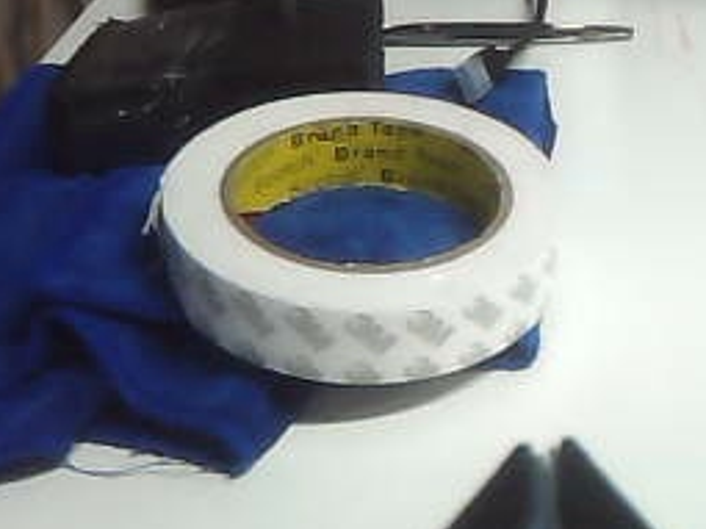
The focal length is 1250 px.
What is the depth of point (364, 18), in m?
0.466
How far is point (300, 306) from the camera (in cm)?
32.2
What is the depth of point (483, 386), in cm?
36.5
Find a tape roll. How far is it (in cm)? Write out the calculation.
Position in the image: (292, 314)
Edge pixels: (161, 238), (552, 238)
Size in the image = 552 - 161 = 391 px
True size: about 10.8 cm
Depth = focal length * true size / size in the image = 1250 * 10.8 / 391 = 34.5 cm
